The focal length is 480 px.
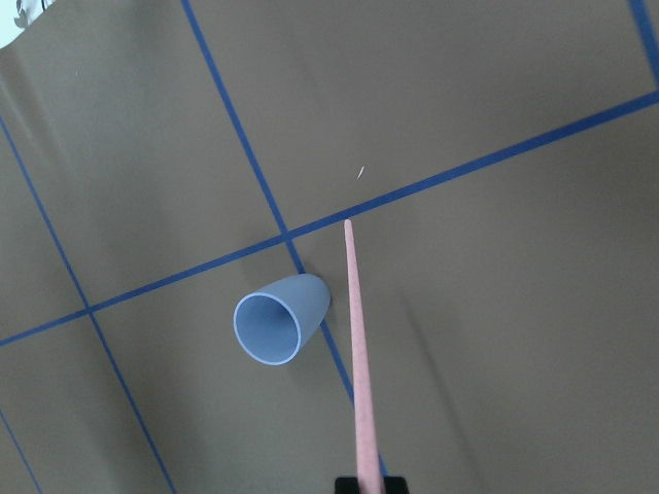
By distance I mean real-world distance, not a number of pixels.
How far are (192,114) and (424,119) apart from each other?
0.944 feet

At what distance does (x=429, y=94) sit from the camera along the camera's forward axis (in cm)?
46.0

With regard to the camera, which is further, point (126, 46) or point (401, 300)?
point (126, 46)

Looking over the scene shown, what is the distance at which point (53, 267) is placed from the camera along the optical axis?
774 millimetres

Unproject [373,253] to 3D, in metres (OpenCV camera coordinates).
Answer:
(0.047, 0.009, 0.528)

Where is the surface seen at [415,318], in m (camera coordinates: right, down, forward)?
(0.094, 0.081, 0.526)

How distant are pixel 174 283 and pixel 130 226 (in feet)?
0.341

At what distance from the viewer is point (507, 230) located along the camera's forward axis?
0.462 meters

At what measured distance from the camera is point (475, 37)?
1.414 feet

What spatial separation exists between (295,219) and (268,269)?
3.04 inches

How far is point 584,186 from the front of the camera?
42.4 centimetres

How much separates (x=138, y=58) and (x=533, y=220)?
50.2 centimetres

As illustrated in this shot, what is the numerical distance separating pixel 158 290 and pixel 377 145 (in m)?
0.389

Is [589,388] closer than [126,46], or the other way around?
[589,388]

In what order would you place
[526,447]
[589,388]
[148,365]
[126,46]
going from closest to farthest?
[589,388] → [526,447] → [126,46] → [148,365]

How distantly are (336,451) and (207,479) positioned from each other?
252 millimetres

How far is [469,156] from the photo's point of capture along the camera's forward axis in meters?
0.460

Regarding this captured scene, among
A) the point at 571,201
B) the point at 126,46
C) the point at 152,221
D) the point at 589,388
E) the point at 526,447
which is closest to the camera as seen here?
the point at 571,201

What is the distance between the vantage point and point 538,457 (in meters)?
0.507

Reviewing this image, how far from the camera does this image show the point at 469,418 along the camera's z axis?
530 millimetres

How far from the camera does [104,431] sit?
0.831 m

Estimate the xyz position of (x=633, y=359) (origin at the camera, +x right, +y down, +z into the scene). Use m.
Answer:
(0.283, 0.107, 0.443)

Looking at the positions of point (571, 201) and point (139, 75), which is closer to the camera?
point (571, 201)
